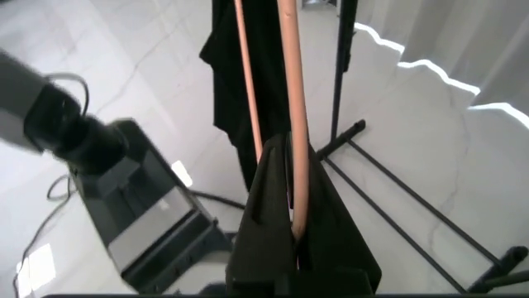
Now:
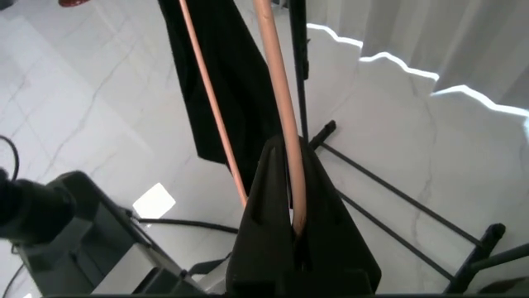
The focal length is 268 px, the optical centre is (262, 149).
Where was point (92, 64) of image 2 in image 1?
[137, 38]
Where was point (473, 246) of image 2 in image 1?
[490, 264]
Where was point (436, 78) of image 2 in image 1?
[476, 92]
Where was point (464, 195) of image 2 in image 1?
[488, 213]
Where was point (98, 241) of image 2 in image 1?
[143, 180]
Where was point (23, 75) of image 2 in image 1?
[74, 41]
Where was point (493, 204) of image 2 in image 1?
[520, 226]
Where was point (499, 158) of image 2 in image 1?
out of view
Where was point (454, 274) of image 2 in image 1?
[466, 288]
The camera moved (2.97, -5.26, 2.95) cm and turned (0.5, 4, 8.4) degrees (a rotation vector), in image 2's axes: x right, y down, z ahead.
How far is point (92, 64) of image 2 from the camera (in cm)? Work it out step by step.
Same point in image 1: (137, 38)
Lens distortion: small
Without the rotation = (137, 38) rotated by (-0.5, -4, -8.4) degrees = (98, 58)
Shift in x = 98 − 92 = 6 px, too small to triangulate
Estimated depth ≈ 177.8 cm
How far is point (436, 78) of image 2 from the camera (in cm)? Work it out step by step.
Same point in image 1: (476, 92)
Lens distortion: small
Without the rotation = (476, 92) rotated by (-0.5, -4, -8.4) degrees = (437, 69)
Shift in y = 69 − 78 = -9 px, too small to triangulate
Estimated depth ≈ 126.2 cm
